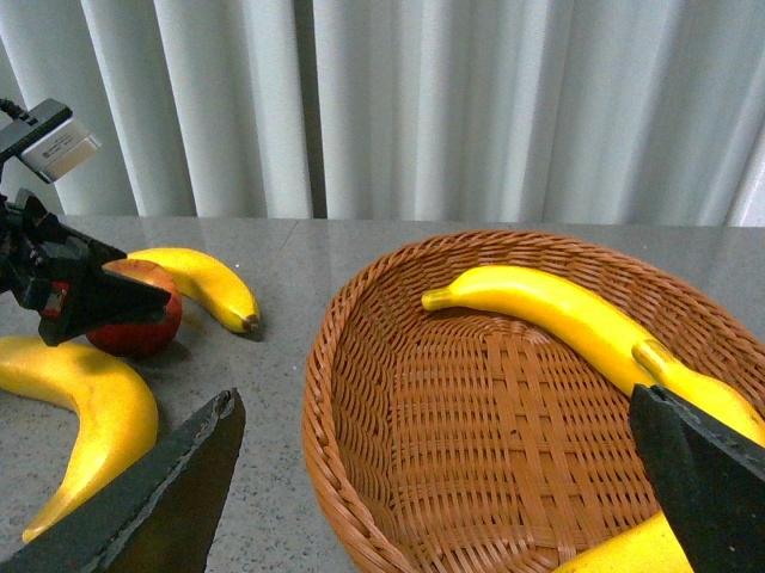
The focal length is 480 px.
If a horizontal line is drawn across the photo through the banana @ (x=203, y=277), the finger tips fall below it.
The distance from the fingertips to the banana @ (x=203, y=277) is 0.355 metres.
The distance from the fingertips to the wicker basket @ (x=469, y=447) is 0.196 metres.
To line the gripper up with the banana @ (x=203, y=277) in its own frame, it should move 0.165 metres left and 0.126 metres down.
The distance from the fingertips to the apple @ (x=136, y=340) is 0.314 metres.
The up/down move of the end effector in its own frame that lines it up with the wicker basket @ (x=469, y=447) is 0.149 metres down.
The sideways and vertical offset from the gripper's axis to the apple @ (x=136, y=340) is 0.191 metres left and 0.137 metres down.
